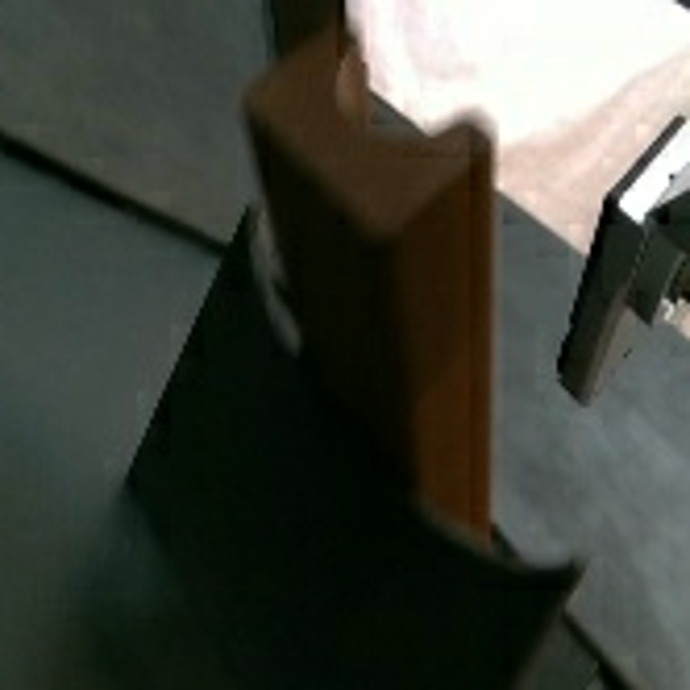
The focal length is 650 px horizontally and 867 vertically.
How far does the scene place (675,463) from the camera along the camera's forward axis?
15.21 inches

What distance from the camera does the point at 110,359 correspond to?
10.10 inches

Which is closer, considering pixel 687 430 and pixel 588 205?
pixel 687 430

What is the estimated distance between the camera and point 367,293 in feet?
0.397

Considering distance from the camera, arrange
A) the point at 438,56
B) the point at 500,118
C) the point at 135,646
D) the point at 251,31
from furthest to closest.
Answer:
the point at 438,56 → the point at 500,118 → the point at 251,31 → the point at 135,646

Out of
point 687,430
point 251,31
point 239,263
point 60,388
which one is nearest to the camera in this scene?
point 239,263

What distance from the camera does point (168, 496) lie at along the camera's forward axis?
19.4 centimetres

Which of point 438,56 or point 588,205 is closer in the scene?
point 588,205

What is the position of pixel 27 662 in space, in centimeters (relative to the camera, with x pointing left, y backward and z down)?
(6.4, -13.6, 4.8)

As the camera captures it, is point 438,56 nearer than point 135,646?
No

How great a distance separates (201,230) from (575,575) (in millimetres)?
364

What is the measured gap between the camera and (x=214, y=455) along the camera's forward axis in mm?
186

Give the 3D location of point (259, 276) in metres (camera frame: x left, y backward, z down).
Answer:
(0.024, -0.185, -0.015)

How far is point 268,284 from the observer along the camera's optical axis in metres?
0.185

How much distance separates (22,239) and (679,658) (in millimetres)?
347

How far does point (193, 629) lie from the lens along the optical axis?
17.4 cm

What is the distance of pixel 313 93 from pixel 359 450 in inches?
2.51

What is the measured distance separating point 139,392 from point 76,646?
0.111 m

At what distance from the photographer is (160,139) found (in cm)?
42.5

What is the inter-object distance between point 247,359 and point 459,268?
0.251 ft

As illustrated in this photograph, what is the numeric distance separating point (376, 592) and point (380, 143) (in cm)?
7.7

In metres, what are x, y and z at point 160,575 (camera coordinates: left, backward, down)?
(0.050, -0.181, 0.047)

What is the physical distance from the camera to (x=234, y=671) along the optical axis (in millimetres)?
171
